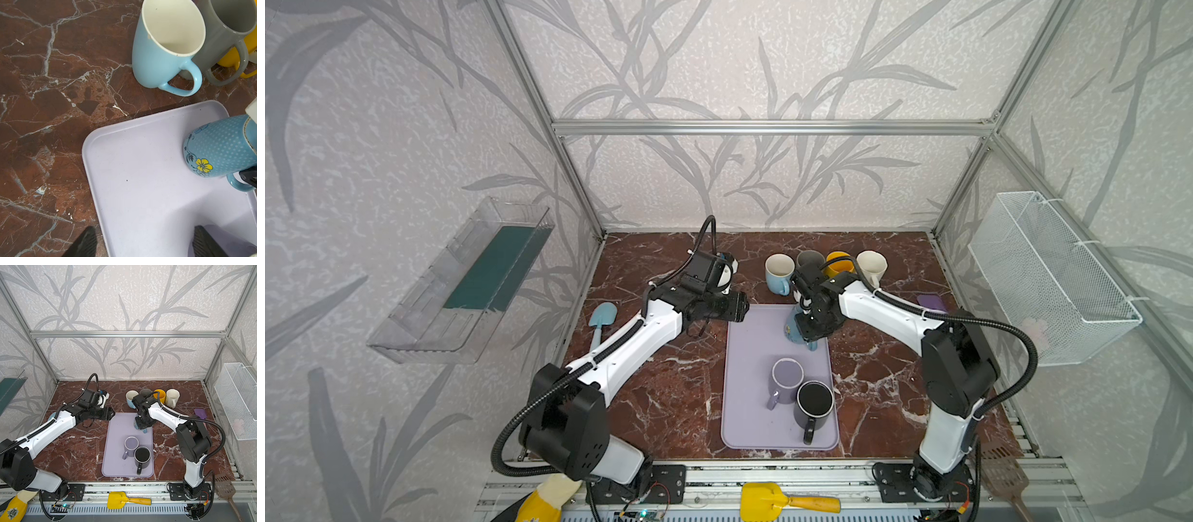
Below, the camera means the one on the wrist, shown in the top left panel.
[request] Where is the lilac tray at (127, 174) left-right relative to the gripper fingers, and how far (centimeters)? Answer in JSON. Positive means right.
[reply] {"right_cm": -2.4}
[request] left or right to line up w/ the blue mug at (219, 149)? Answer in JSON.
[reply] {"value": "right"}
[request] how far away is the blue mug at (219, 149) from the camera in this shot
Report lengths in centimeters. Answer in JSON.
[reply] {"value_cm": 21.3}
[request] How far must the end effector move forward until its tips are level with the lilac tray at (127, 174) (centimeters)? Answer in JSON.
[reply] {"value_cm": 14.1}
